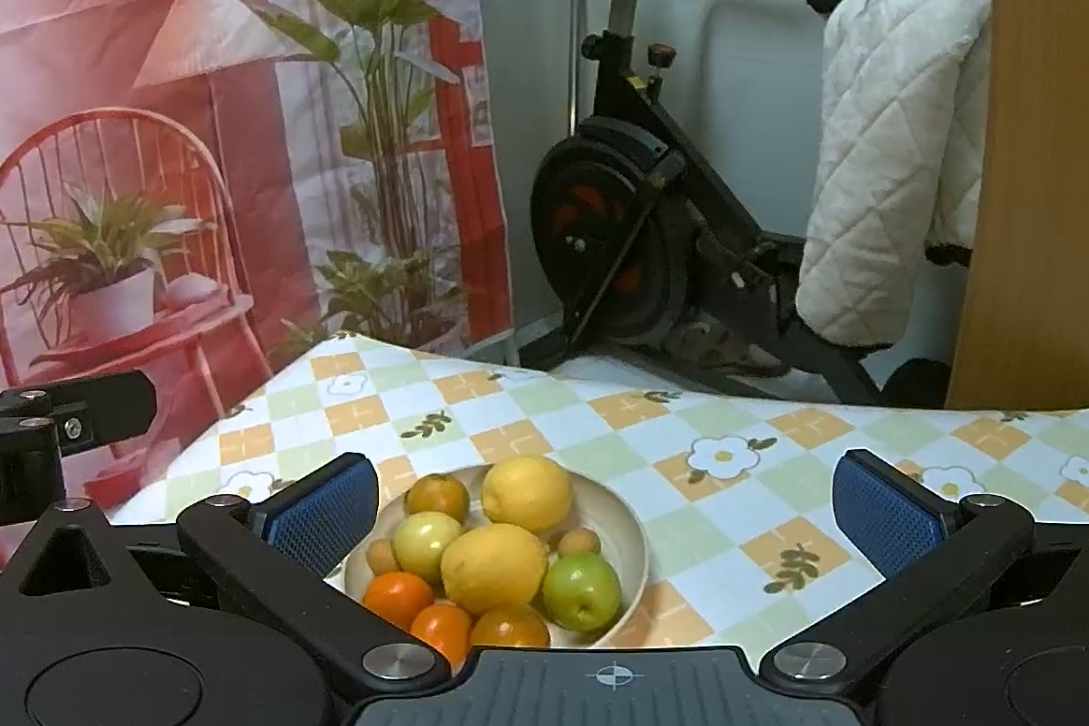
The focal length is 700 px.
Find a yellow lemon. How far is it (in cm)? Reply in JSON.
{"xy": [526, 494], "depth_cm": 43.5}
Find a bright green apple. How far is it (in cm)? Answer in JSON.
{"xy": [583, 595], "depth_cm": 36.6}
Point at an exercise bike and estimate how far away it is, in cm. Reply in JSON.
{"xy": [646, 236], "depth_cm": 139.6}
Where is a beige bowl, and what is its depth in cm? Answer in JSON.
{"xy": [599, 506], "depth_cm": 46.7}
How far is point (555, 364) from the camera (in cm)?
162.5
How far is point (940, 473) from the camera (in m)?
0.48
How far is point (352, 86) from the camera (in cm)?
102.8
